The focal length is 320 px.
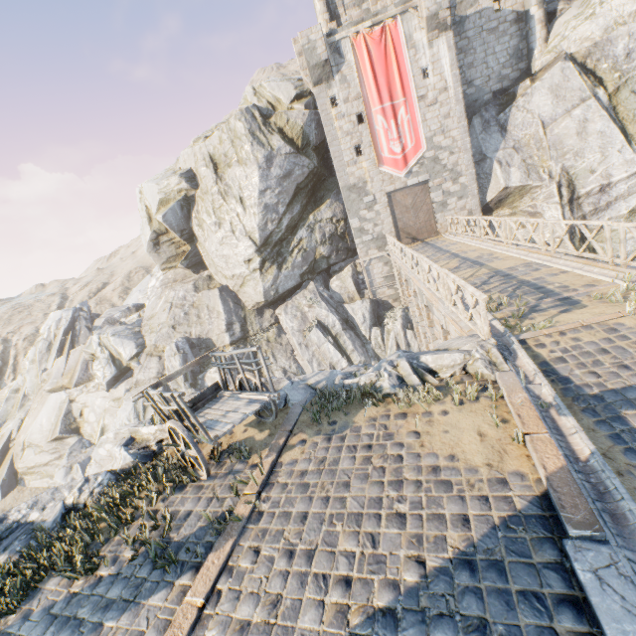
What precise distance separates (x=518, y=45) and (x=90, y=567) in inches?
1290

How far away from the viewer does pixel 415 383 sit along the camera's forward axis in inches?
246

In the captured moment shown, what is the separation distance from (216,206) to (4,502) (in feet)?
87.8

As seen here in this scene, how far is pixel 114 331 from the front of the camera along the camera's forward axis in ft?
91.6

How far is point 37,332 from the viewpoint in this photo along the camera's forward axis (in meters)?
39.5

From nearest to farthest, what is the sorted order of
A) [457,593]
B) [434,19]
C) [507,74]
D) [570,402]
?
[457,593]
[570,402]
[434,19]
[507,74]

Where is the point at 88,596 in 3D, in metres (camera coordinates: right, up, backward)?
(-2.98, -3.62, -4.13)

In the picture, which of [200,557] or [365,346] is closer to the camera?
[200,557]

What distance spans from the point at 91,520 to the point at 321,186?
80.0ft

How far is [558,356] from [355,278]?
2010cm

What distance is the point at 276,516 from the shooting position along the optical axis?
174 inches

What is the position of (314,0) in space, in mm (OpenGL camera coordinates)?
(-259, 23619, -23656)

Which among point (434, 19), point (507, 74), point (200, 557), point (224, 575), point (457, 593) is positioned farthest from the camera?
point (507, 74)

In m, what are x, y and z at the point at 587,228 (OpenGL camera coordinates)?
(16.54, 5.51, -19.50)

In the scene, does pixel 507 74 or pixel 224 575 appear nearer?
pixel 224 575

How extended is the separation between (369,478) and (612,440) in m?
3.41

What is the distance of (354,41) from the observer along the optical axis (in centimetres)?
1997

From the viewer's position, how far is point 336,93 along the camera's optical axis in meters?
21.1

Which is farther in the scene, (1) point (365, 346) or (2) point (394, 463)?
(1) point (365, 346)

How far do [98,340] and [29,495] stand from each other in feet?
39.4

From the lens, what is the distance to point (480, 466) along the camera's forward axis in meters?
4.16

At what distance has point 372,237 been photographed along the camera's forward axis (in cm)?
2364

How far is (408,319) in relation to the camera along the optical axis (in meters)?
23.7
